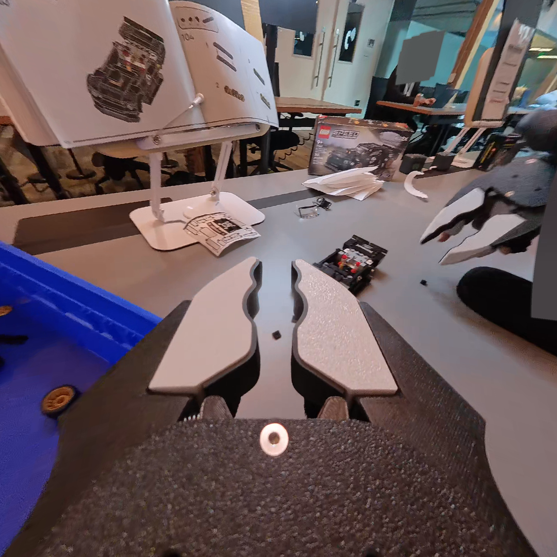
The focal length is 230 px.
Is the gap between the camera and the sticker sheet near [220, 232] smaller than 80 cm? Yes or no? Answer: yes
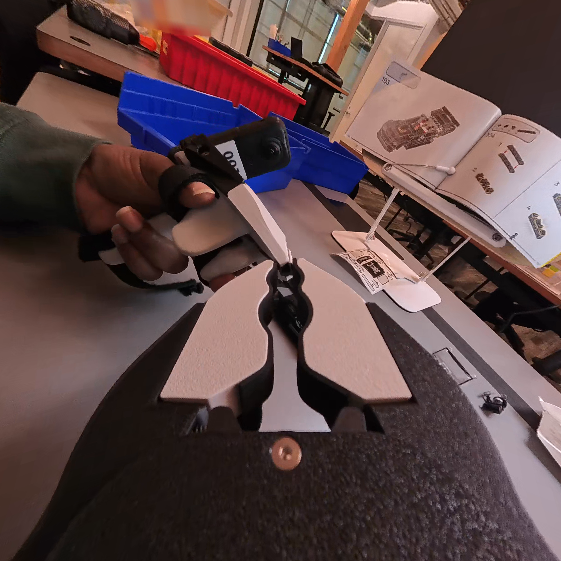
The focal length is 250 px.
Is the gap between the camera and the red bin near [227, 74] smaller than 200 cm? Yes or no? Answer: yes
